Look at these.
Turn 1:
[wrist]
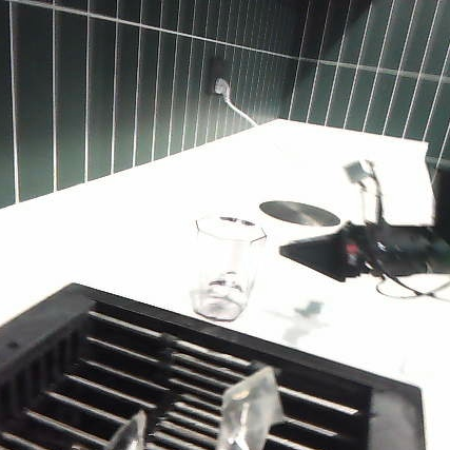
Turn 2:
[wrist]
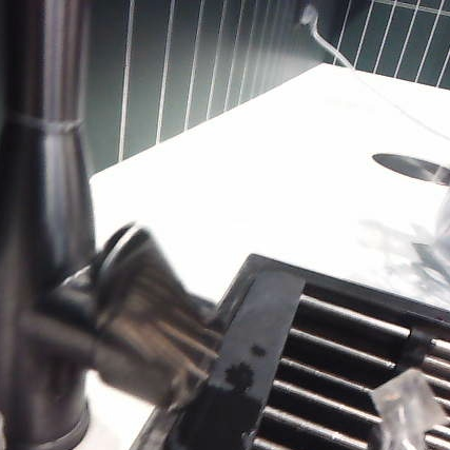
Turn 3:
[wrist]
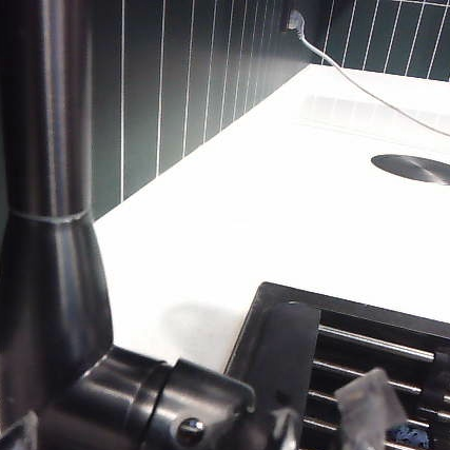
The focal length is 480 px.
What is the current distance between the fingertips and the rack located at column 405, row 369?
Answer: The gap is 31.2 centimeters.
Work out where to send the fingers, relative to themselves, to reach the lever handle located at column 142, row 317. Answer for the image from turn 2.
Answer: 1.0 centimeters to the left, 1.4 centimeters up and 2.4 centimeters forward to reach the lever handle located at column 142, row 317.
